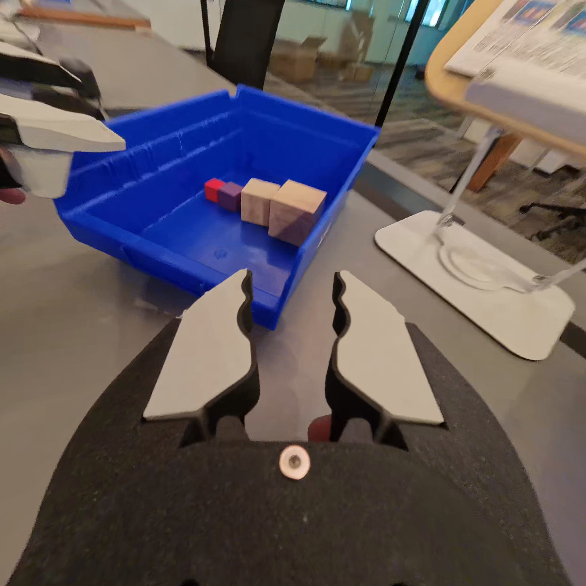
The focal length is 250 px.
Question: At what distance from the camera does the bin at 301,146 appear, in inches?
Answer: 14.3 inches

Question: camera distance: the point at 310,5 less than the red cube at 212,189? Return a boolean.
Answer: false

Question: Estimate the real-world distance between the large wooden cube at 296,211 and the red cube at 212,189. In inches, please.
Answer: 5.0 inches

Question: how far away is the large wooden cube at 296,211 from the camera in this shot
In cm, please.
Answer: 26.9 centimeters

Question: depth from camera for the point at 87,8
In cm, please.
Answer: 116.1 centimeters

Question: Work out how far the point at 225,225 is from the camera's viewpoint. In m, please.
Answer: 0.308 meters

